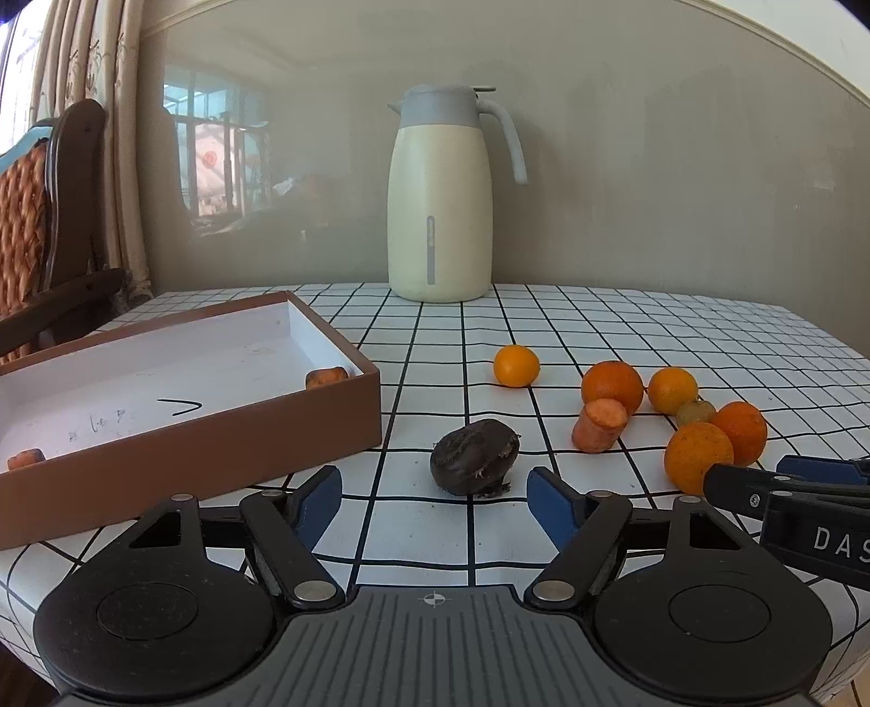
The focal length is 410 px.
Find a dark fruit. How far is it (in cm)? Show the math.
Location: (469, 462)
Edge pixels: (430, 460), (517, 454)
Span in pixels = sqrt((517 - 430)^2 + (460 - 454)^2) = 87 px
True span ≈ 4.1 cm
Distance from the camera = focal length * true span / span in pixels = 410 * 4.1 / 87 = 19.3 cm
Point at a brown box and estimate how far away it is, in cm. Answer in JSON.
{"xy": [137, 440], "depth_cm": 14.9}
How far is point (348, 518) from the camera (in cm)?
17.8
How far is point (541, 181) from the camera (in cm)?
53.4
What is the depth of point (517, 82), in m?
0.47
